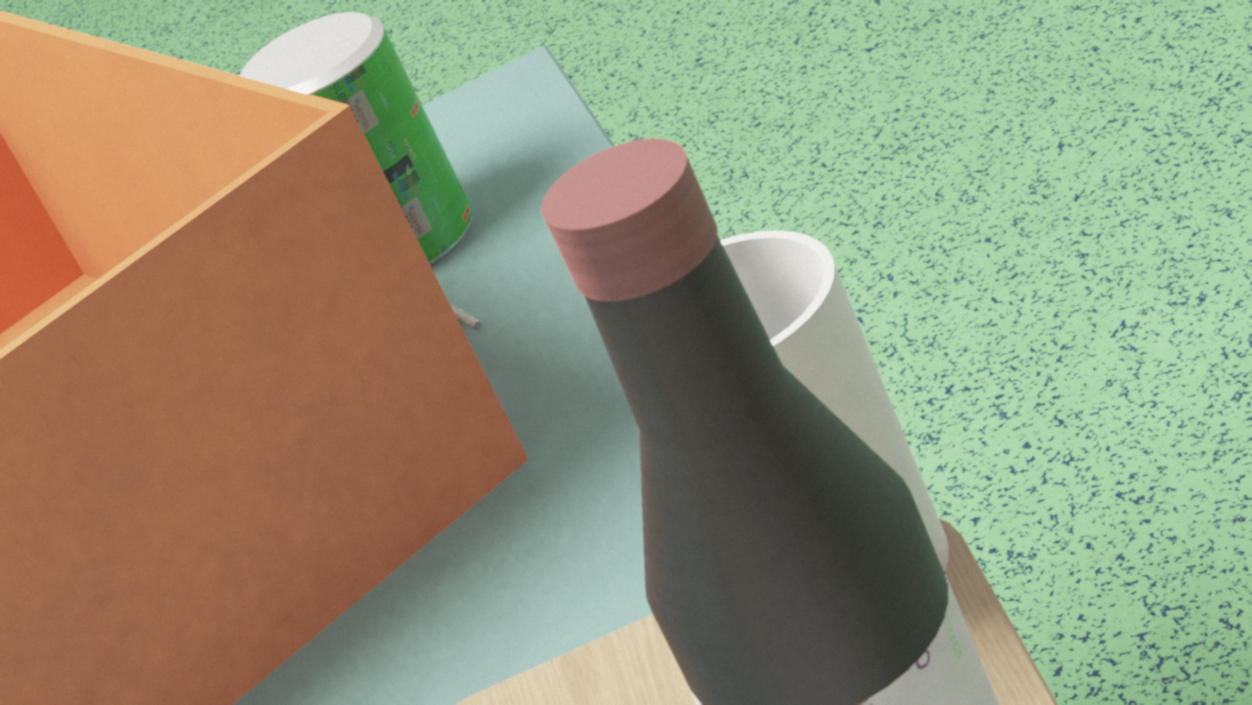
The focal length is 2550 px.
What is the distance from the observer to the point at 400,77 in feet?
3.793

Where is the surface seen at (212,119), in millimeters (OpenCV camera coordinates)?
(-168, -94, 1034)

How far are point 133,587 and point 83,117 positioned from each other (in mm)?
312

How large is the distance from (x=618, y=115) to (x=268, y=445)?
176.2 cm

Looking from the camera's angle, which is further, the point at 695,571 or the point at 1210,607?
the point at 1210,607

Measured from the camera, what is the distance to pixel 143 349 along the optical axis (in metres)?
0.904

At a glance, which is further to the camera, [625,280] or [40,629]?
[40,629]

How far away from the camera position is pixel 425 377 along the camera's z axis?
980 millimetres

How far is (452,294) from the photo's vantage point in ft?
3.789

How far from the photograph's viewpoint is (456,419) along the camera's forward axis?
993 millimetres

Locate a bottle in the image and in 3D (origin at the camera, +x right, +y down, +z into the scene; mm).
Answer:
(750, 470), at (25, 23, 503)

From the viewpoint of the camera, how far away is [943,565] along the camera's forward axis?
2.396ft

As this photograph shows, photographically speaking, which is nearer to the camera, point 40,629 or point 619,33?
point 40,629

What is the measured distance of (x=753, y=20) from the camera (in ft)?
8.995

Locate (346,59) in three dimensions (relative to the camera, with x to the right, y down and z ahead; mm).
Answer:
(-124, -130, 1132)

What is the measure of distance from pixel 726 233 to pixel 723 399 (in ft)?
6.229

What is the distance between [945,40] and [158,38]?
1274mm

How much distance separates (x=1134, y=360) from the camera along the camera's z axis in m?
1.985
